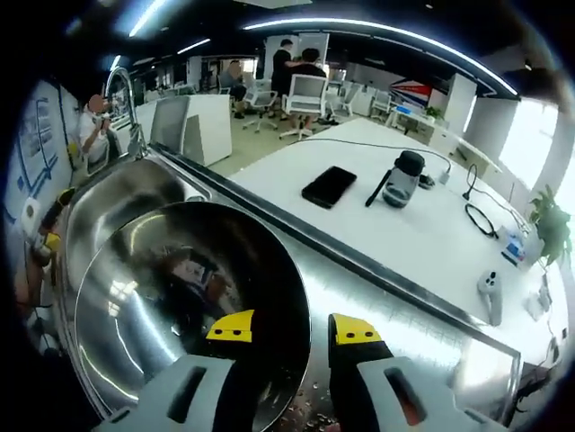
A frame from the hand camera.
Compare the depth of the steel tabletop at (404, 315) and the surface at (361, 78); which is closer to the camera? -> steel tabletop at (404, 315)
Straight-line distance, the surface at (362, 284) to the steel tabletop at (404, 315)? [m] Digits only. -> 0.070
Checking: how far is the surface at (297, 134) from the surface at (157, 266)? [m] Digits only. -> 2.929
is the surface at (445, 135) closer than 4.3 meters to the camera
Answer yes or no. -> Yes
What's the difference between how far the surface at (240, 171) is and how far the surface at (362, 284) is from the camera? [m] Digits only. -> 0.231
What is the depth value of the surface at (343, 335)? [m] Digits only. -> 0.076
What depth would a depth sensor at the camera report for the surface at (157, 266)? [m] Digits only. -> 0.150
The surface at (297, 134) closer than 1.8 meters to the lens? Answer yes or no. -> No
